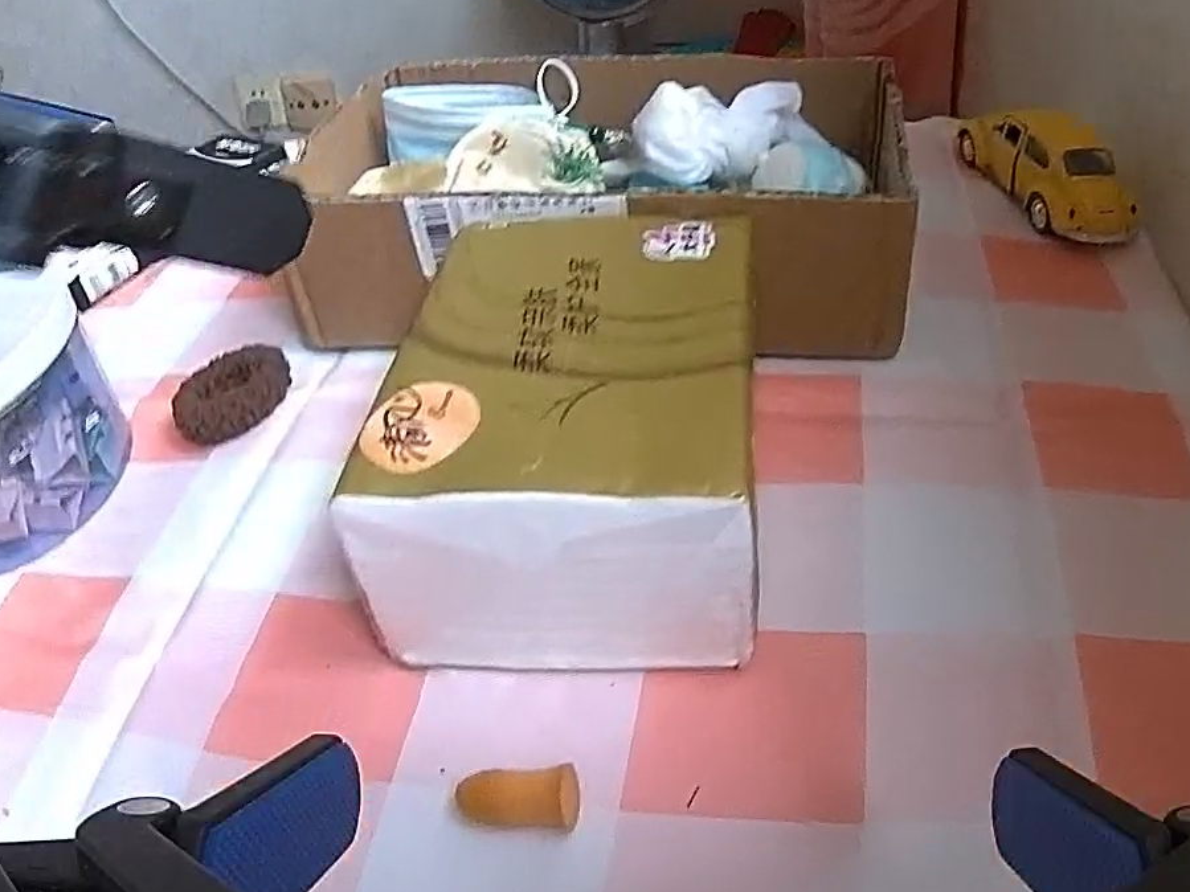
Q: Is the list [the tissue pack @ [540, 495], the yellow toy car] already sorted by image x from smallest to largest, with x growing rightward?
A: yes
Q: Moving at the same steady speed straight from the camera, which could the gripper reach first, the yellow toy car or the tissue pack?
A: the tissue pack
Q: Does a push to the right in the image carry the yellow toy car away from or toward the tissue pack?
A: away from
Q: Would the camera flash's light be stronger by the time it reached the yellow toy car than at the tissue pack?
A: no
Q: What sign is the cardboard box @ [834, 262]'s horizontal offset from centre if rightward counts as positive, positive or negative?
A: positive
